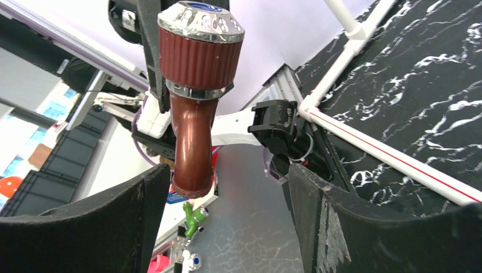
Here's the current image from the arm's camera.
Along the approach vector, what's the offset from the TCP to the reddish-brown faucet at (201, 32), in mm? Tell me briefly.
To be level with the reddish-brown faucet at (201, 32), the gripper must still advance 12mm.
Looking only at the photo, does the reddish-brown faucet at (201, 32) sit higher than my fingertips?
Yes.
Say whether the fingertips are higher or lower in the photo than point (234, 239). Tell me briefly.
The fingertips are higher in the photo.
